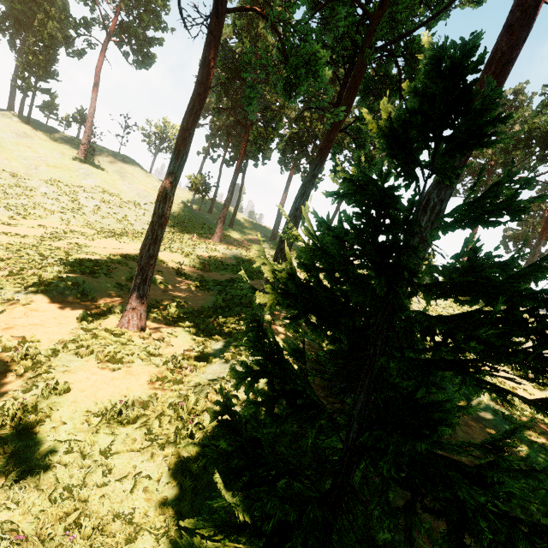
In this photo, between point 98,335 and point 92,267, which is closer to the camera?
point 98,335

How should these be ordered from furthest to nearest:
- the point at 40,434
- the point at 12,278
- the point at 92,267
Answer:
the point at 92,267, the point at 12,278, the point at 40,434

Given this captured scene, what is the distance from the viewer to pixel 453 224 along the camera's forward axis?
2441 mm

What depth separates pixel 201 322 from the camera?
11156 mm

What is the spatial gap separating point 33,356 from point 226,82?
28.6 meters

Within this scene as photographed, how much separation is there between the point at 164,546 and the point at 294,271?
14.5ft

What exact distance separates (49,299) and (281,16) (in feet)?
41.3

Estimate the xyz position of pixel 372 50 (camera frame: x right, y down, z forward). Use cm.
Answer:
(425, -971, 1188)

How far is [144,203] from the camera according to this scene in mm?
35406

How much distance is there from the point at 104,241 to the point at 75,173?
65.7 feet

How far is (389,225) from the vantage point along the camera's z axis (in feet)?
6.60

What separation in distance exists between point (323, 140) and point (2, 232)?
21.4 meters

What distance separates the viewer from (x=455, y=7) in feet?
46.7

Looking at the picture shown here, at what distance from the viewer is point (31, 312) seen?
354 inches

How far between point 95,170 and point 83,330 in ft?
123

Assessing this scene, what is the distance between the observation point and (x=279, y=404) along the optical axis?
6.29 meters

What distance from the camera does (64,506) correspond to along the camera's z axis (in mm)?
4074

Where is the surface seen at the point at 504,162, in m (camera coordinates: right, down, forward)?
(26.09, -12.64, 30.98)

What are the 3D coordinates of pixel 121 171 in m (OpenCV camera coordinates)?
(-23.67, -15.85, 42.44)

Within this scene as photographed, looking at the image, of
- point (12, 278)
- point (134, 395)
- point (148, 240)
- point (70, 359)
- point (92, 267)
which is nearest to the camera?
point (134, 395)

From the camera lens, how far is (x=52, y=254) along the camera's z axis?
14375mm

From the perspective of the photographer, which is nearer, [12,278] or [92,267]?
[12,278]

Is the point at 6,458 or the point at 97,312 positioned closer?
the point at 6,458
